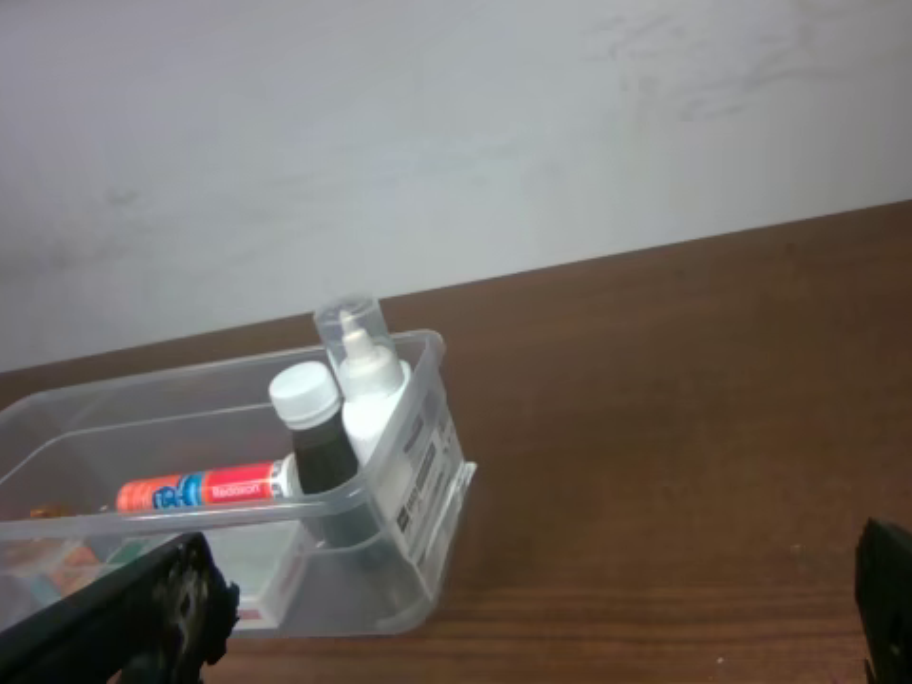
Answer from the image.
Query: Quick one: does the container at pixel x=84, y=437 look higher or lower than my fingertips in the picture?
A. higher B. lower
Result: A. higher
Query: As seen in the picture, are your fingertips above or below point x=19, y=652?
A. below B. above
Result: B. above
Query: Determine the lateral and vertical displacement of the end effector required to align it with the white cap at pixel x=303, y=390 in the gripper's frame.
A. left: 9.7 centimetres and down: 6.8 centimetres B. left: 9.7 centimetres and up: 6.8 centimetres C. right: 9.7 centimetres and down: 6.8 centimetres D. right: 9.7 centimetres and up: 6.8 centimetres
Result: A. left: 9.7 centimetres and down: 6.8 centimetres
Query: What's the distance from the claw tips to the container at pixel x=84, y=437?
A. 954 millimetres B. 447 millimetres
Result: B. 447 millimetres
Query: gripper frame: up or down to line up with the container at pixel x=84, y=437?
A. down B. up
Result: A. down
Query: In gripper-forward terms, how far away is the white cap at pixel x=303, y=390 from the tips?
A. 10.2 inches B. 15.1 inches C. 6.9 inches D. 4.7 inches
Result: C. 6.9 inches
